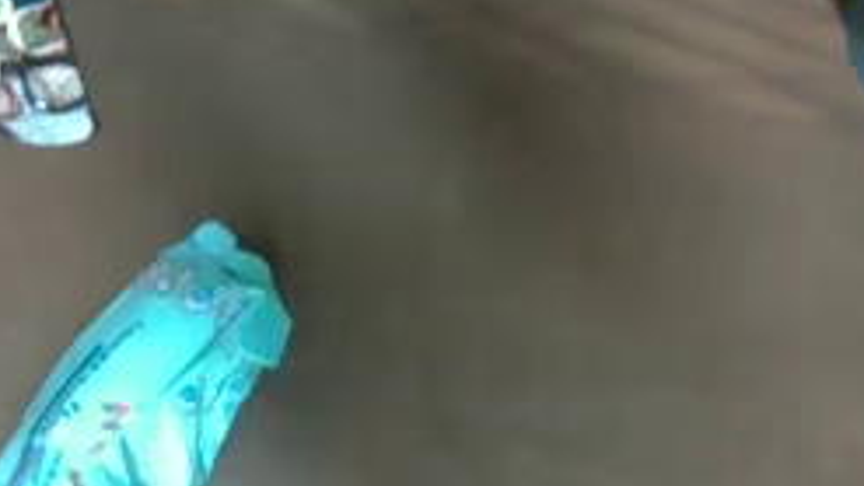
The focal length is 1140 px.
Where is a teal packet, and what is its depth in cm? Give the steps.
Location: (103, 466)
Opposite edges: (47, 383), (215, 454)
Apparent size = √((215 − 47)² + (454 − 383)²) = 182 px
Real size ≈ 5.0 cm
Distance from the camera = focal length × real size ÷ apparent size = 1140 × 5.0 ÷ 182 = 31.3 cm
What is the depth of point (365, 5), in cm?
38.3
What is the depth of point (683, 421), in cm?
36.4
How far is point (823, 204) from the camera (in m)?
0.385
